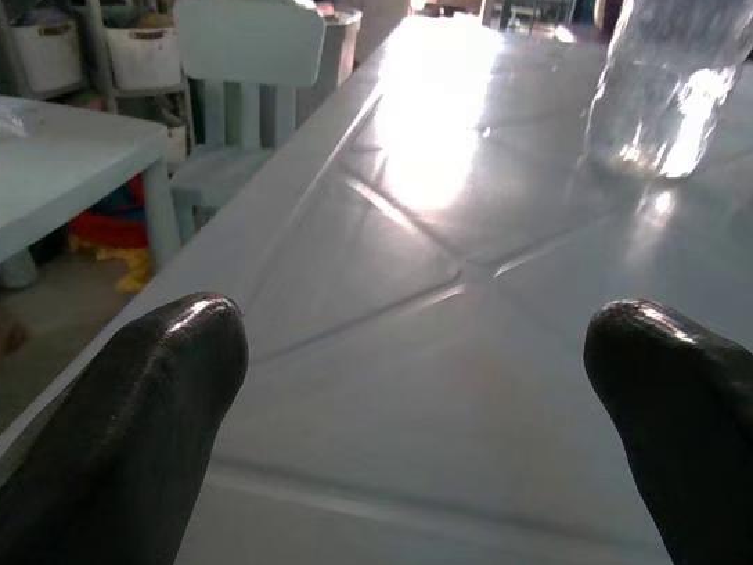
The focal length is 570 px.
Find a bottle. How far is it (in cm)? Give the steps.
Pixel: (692, 15)
Edges: (612, 41), (736, 76)
Size in pixels = √((736 - 612)² + (76 - 41)²) = 129 px
Physical size ≈ 6.3 cm
Depth = focal length · physical size / size in pixels = 570 · 6.3 / 129 = 27.8 cm
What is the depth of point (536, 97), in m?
0.440
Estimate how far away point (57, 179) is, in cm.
81.2
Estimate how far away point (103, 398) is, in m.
0.065
